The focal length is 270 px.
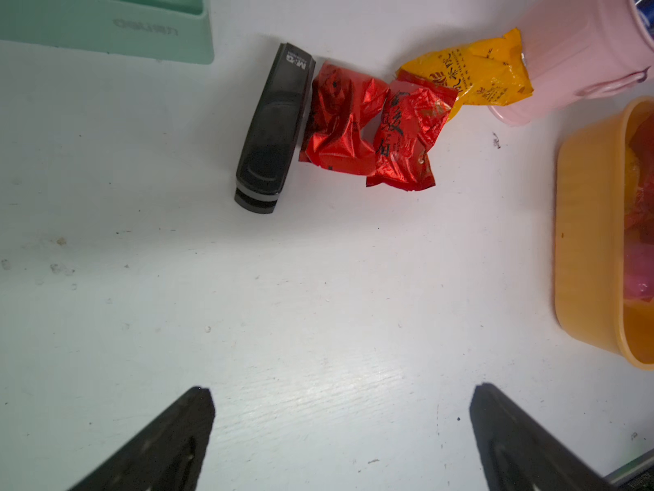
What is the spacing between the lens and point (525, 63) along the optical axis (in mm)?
220

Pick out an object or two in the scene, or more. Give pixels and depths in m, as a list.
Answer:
- table (339, 276): 0.224 m
- yellow tea bag (478, 72): 0.209 m

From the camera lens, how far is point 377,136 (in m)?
0.205

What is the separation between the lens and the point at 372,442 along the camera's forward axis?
0.760 feet

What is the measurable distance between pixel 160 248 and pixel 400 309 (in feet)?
0.620

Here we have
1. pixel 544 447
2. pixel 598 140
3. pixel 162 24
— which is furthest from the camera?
pixel 598 140

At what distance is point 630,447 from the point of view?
1.089ft

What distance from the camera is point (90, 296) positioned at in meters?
0.181

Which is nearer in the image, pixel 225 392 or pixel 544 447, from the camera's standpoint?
pixel 544 447

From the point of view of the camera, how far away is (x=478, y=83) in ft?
0.688

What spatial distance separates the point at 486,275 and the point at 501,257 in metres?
0.027

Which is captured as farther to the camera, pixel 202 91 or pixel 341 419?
pixel 341 419

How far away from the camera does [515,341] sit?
27.7cm

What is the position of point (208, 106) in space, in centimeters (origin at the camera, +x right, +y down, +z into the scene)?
(-8.3, -9.2, 19.9)

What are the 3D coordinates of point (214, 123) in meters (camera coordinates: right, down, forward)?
(-0.079, -0.081, 0.200)

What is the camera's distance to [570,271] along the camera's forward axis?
27.3cm

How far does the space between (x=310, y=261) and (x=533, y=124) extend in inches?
11.27

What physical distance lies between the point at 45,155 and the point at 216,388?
172 millimetres
